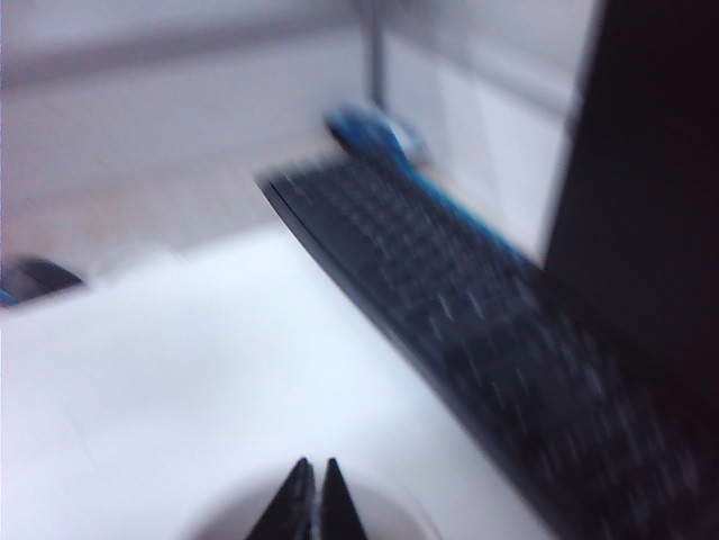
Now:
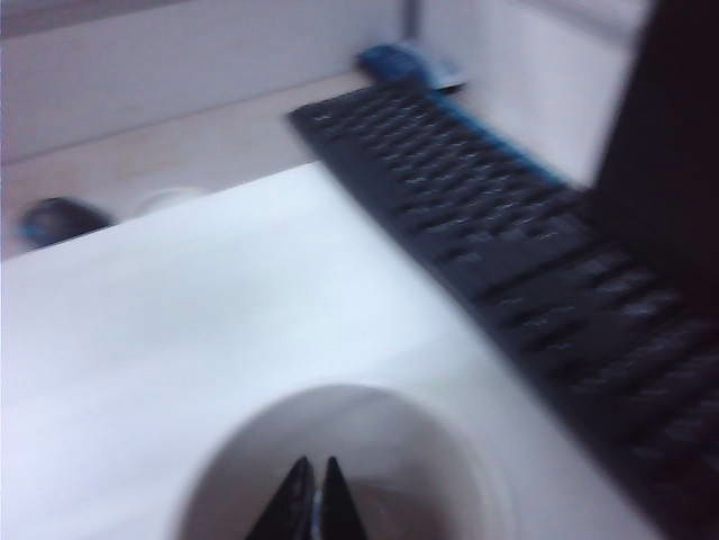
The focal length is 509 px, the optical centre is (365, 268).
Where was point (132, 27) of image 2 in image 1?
[108, 90]
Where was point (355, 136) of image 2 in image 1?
[322, 200]
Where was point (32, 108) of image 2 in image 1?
[5, 164]
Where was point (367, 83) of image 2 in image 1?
[334, 144]
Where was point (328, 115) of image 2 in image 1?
[297, 178]
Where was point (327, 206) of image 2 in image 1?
[295, 266]
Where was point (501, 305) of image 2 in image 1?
[456, 366]
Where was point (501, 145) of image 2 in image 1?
[457, 211]
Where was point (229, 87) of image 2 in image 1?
[202, 145]
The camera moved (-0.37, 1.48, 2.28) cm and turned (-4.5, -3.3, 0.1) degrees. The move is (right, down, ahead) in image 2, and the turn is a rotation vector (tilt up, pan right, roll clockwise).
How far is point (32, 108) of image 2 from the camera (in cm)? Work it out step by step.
In image 1: (5, 164)
Lens distortion: small
With the camera's turn undone = (5, 164) rotated by (4.5, 3.3, -0.1) degrees = (41, 127)
Parallax in y = 127 − 108 = 19 px
Pixels from centre = 127 − 268 = -141 px
Depth = (focal length × move down − pixels from centre × move ahead) ÷ parallax = (509 × 1.48 − (-141) × 2.28) ÷ 19 = (753.32 − (-321.48)) ÷ 19 = 1074.8 ÷ 19 = 56.6 cm
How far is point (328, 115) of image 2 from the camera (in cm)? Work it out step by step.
In image 1: (297, 178)
Lens distortion: small
With the camera's turn undone = (297, 178) rotated by (4.5, 3.3, -0.1) degrees = (326, 137)
Parallax in y = 137 − 115 = 22 px
Pixels from centre = 137 − 268 = -131 px
Depth = (focal length × move down − pixels from centre × move ahead) ÷ parallax = (509 × 1.48 − (-131) × 2.28) ÷ 22 = (753.32 − (-298.68)) ÷ 22 = 1052 ÷ 22 = 47.8 cm
